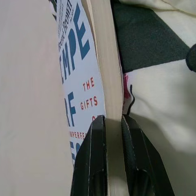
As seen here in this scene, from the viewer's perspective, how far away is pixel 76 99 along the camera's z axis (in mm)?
159

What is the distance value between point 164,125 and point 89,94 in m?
0.058

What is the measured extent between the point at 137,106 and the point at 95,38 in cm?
5.2

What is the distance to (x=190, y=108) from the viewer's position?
0.294 feet

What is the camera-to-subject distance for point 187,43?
0.297ft

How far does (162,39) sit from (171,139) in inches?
2.40

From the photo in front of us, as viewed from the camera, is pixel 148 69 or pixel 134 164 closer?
pixel 134 164

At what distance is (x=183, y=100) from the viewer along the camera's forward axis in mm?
92

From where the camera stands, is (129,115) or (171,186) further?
(129,115)

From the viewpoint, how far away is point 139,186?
6.9 cm

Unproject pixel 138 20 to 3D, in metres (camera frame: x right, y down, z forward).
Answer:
(0.027, -0.052, 0.110)

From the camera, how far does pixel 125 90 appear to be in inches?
4.40

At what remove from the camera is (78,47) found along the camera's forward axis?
0.462 ft

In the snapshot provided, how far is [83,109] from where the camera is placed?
14.4 cm

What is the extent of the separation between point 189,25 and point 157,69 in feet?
0.095

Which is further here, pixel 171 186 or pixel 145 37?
pixel 145 37

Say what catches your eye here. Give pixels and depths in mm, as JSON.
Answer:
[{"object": "book", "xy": [89, 81], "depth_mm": 124}]

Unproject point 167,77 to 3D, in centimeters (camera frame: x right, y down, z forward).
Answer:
(4.1, -1.2, 9.8)
